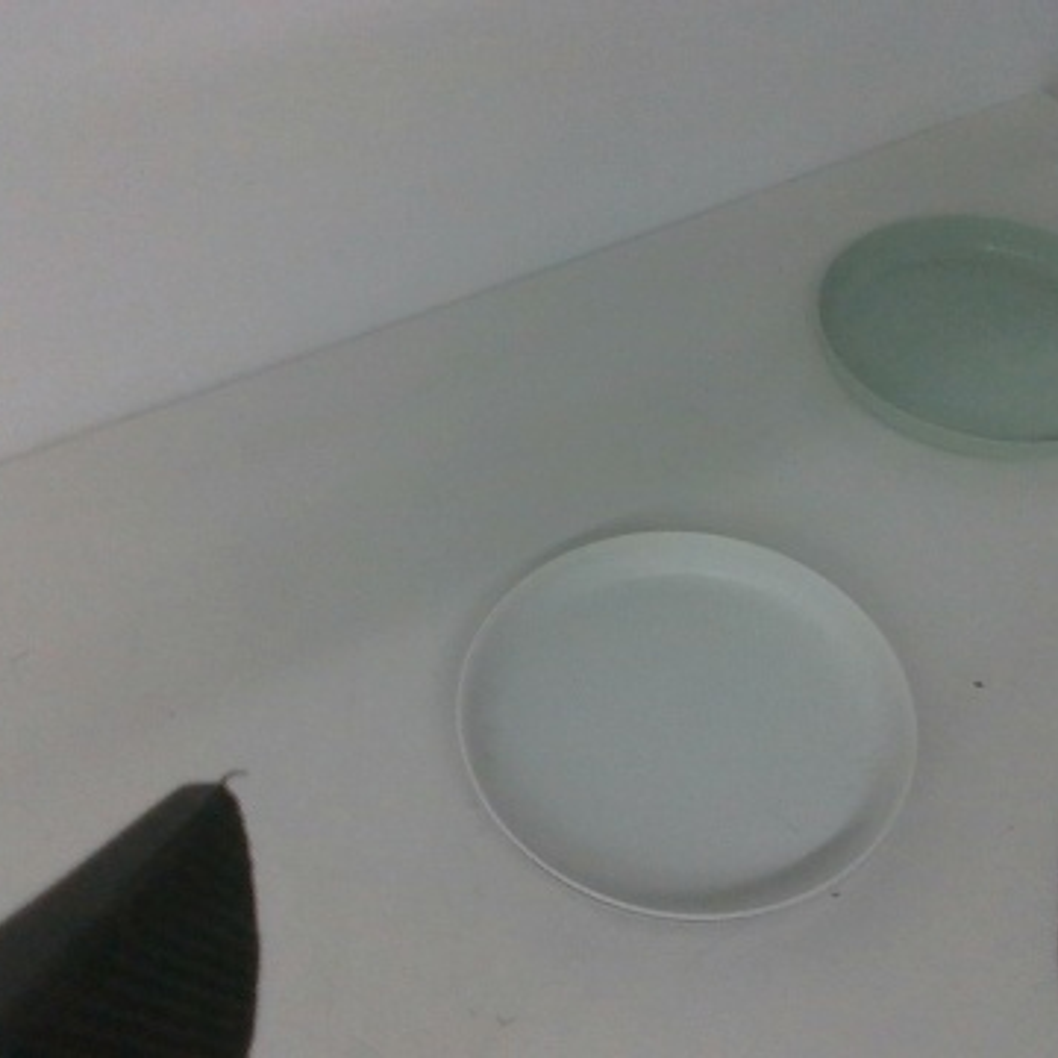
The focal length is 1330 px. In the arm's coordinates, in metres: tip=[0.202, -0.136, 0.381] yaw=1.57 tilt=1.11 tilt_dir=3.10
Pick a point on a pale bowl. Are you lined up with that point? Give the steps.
Pale bowl: pixel (680, 721)
Where the gripper would land, going straight down: below the picture
Error right in the picture ≈ 0.042 m
Error up in the picture ≈ 0.254 m
Picture right, in the arm's axes = (cos(yaw), sin(yaw)) = (cos(1.57), sin(1.57)) = (0.001, 1.000)
Picture up, in the arm's axes = (-sin(yaw), cos(yaw)) = (-1.000, 0.001)
Move = error right · picture right + error up · picture up = 0.042 · (0.001, 1.000) + 0.254 · (-1.000, 0.001) = (-0.254, 0.042) m
Target = tip + move = (0.202, -0.136) + (-0.254, 0.042) = (-0.052, -0.094) m
Distance to move = √((-0.254)² + 0.042²) = 0.257 m
Lined up (within 0.02 m)? 0.257 ≥ 0.02, so no
